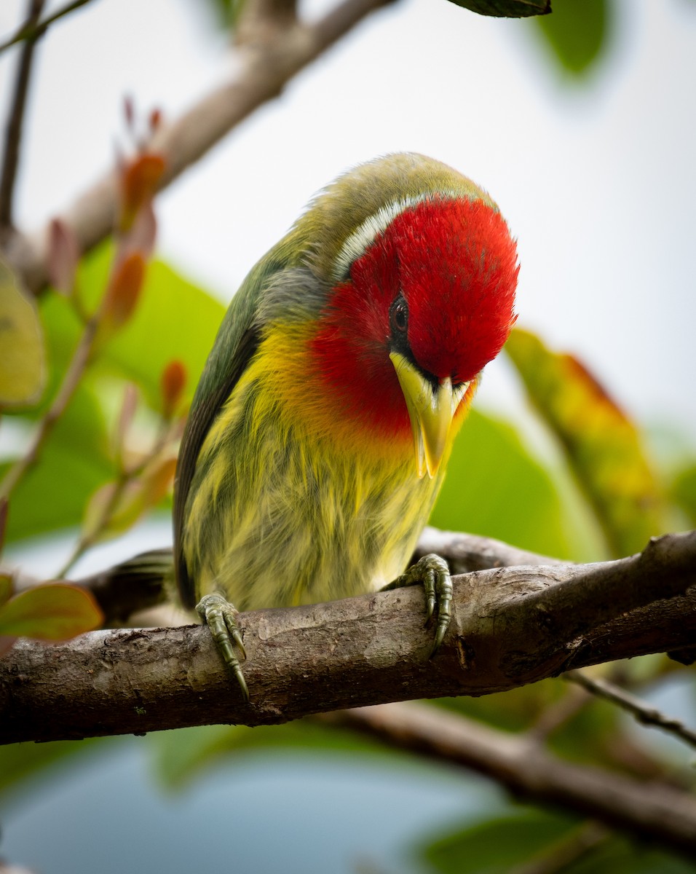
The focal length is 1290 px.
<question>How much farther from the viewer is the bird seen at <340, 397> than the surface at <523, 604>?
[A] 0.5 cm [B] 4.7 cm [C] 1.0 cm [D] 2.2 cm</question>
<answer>[B] 4.7 cm</answer>
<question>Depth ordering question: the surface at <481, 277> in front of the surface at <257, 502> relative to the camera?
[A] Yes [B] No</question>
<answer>[A] Yes</answer>
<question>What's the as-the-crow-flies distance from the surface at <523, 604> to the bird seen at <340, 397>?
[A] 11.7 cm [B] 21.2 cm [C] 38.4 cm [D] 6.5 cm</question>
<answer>[D] 6.5 cm</answer>
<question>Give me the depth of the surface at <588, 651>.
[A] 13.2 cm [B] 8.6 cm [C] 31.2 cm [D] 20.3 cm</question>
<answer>[D] 20.3 cm</answer>
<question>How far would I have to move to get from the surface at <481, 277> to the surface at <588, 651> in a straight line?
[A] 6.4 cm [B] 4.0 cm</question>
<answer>[A] 6.4 cm</answer>
